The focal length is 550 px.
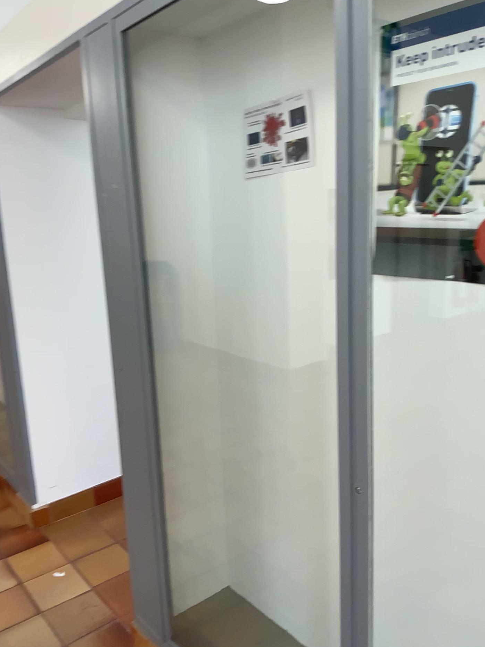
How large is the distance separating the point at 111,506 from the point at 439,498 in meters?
2.22

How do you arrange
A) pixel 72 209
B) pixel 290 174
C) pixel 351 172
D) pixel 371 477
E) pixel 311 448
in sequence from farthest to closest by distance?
pixel 72 209 > pixel 311 448 > pixel 290 174 > pixel 371 477 > pixel 351 172

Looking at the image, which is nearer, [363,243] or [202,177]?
[363,243]

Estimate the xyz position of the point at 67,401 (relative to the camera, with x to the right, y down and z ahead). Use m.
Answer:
(-0.97, 0.43, 3.06)

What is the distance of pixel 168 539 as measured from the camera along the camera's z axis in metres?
2.10

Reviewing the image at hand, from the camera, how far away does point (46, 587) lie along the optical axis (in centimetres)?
249

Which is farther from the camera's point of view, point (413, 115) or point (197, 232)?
point (197, 232)

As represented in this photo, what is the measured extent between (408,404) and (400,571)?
48 cm

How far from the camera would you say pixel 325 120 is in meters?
1.45

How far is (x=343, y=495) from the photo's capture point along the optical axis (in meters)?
1.10

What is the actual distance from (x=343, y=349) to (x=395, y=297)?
44 cm

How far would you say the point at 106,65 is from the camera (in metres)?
1.55

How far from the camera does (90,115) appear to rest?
1.63 meters

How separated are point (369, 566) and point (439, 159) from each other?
109 cm

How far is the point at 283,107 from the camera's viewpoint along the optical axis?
1581 millimetres

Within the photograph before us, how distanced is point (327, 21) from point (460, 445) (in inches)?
43.2

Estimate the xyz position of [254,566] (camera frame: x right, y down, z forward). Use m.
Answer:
(0.05, 0.91, 2.09)

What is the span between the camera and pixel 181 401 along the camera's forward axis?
2040mm

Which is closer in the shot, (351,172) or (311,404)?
(351,172)

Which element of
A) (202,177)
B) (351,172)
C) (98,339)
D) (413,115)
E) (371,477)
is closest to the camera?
(351,172)

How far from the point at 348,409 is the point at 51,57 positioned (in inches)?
65.1

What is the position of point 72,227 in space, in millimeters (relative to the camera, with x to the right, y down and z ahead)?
(-911, -515, 2955)

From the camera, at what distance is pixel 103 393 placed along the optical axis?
3192mm
